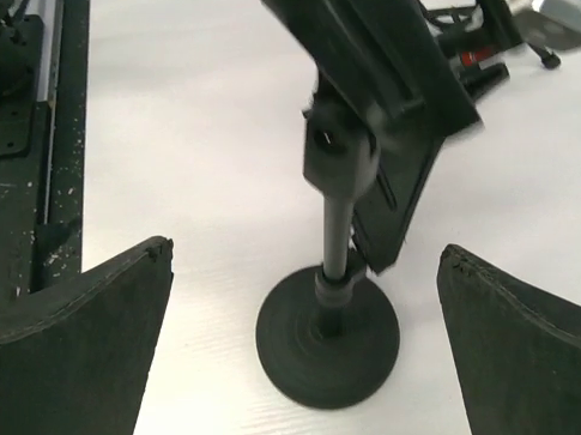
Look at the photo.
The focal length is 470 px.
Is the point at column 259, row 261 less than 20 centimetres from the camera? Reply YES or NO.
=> NO
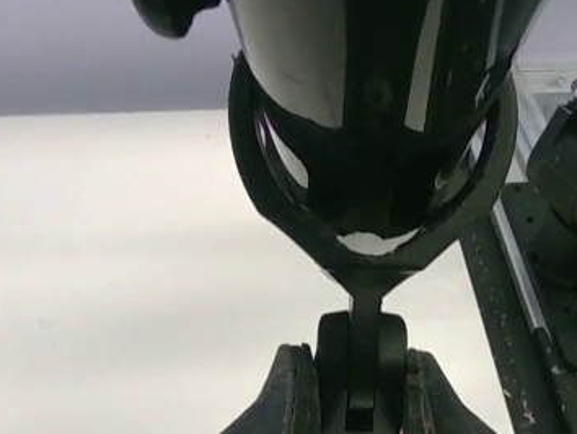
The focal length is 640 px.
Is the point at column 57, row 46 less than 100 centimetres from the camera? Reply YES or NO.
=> YES
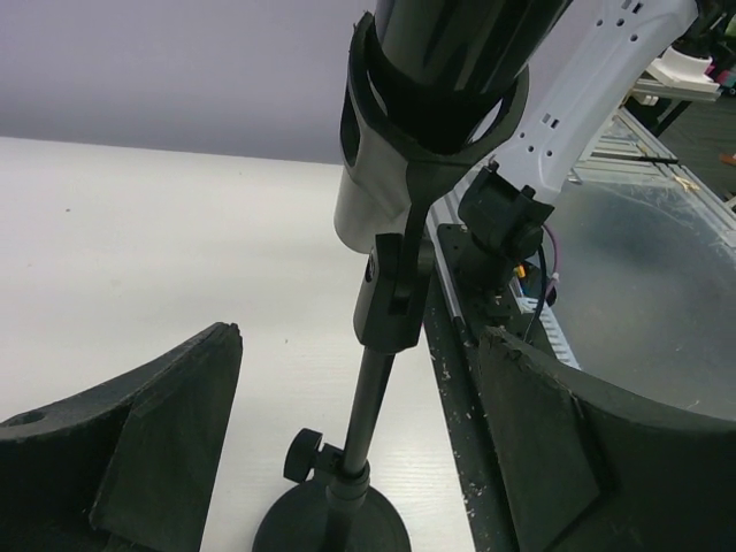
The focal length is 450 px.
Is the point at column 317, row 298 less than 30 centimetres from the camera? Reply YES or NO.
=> NO
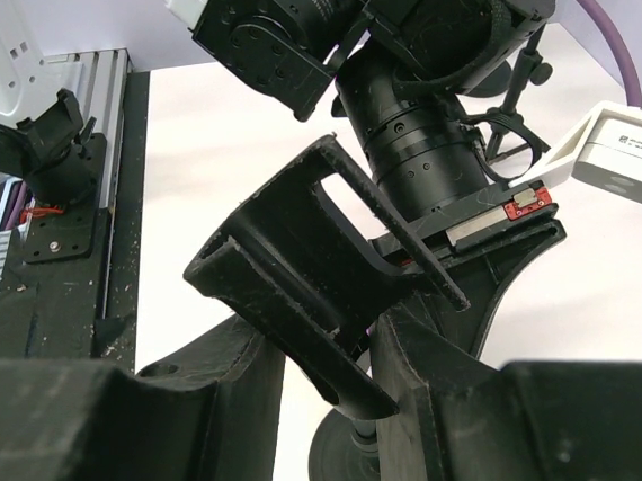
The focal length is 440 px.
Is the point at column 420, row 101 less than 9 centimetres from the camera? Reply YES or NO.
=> NO
